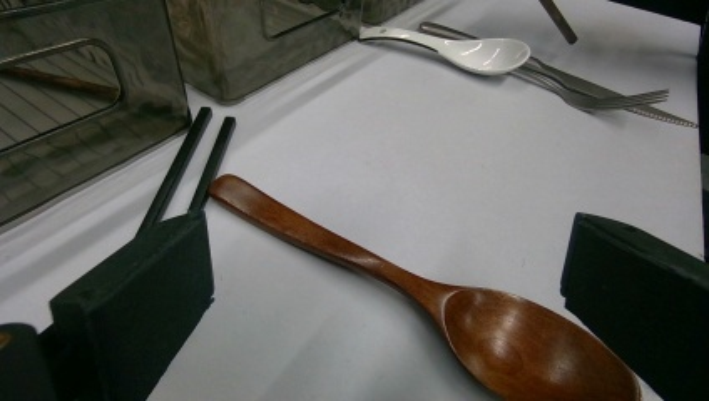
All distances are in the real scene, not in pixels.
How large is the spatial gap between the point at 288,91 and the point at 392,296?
6.24 inches

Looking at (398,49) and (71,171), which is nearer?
(71,171)

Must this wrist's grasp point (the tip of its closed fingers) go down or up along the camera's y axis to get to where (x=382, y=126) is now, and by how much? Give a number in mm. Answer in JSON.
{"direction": "up", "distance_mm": 53}

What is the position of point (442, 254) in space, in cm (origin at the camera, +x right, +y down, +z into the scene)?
(4.1, 2.5, 16.5)

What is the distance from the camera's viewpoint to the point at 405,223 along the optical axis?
176 mm

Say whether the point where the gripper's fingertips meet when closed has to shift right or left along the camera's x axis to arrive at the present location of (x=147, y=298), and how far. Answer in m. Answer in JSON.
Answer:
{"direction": "left", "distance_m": 0.047}

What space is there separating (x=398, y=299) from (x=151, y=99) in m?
0.150

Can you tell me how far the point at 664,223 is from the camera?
7.71 inches

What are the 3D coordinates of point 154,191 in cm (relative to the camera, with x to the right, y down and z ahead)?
(-9.5, -0.4, 17.3)

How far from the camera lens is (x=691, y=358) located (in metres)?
0.062

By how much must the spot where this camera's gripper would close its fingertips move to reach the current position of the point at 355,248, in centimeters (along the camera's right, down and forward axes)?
(-1.0, 1.4, 4.0)

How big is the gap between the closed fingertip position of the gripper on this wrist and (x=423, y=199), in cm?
8.0

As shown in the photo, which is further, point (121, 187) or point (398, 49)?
point (398, 49)

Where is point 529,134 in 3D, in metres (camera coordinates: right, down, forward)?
(0.117, -0.043, 0.239)

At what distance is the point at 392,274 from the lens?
0.144 meters

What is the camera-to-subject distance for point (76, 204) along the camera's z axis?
16.3cm

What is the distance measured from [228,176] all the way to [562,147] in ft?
0.672

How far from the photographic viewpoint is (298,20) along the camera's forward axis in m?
0.235

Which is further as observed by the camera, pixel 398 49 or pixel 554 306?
pixel 398 49

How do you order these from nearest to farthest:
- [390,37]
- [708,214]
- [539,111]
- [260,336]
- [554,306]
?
[260,336] → [554,306] → [708,214] → [539,111] → [390,37]

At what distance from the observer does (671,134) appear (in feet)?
0.845

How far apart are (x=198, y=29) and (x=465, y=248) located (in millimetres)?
179

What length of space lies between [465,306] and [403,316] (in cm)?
2.4

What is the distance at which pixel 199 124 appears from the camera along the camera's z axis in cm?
20.4

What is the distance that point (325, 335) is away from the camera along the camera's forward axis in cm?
13.5

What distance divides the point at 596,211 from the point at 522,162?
0.154 feet

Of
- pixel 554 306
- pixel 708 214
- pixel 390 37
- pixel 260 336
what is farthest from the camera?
pixel 390 37
